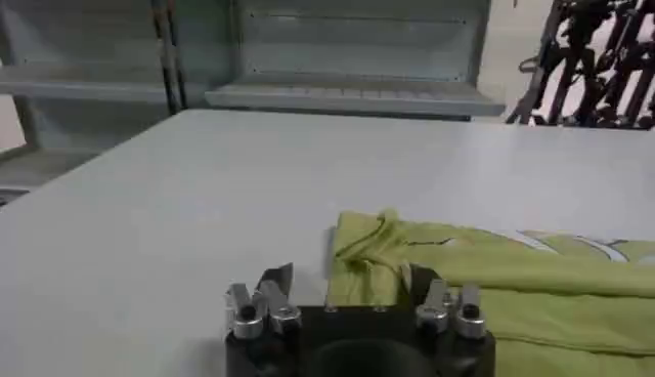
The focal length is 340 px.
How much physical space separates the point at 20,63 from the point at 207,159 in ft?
4.99

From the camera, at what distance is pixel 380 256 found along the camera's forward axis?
238 millimetres

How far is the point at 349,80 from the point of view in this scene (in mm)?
1245

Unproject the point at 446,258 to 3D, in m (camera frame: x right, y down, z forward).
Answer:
(0.086, 0.048, 0.244)

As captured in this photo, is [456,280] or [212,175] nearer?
[456,280]

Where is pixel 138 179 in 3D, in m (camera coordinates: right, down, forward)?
(-0.199, -0.014, 0.353)

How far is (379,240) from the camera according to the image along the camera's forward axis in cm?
25.3

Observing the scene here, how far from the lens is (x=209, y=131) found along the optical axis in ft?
1.65

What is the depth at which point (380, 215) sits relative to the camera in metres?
0.28

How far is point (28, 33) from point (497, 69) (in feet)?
6.00

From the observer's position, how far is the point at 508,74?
4.224ft

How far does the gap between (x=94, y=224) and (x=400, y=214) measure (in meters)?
0.26

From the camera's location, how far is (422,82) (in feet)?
4.14

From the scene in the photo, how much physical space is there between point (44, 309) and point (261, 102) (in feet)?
2.97

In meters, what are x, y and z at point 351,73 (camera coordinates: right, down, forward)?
(0.090, -0.467, 1.320)

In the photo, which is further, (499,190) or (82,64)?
(82,64)

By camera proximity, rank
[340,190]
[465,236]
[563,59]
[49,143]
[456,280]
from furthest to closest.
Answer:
[49,143] → [563,59] → [340,190] → [465,236] → [456,280]

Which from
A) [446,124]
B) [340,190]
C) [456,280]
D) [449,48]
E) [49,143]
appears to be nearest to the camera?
[456,280]

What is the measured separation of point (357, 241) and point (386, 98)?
84.6 centimetres

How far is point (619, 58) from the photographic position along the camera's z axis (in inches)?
40.90

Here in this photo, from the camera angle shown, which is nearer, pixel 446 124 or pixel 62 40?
pixel 446 124

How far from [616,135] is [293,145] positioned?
0.52 m

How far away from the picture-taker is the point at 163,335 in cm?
18.3
